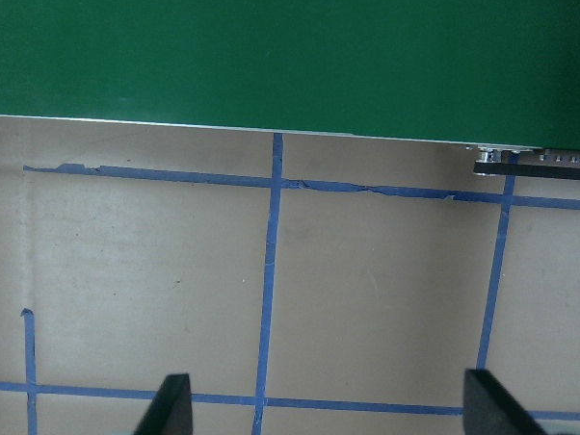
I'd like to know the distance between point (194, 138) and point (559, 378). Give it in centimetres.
47.7 cm
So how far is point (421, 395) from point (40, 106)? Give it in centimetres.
47.2 cm
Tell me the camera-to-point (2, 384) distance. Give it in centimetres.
48.0 cm
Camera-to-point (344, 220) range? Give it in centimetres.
46.0 cm
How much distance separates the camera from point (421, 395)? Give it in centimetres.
49.7 cm
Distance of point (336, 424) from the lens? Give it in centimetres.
50.0 cm
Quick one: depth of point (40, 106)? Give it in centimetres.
36.2 cm
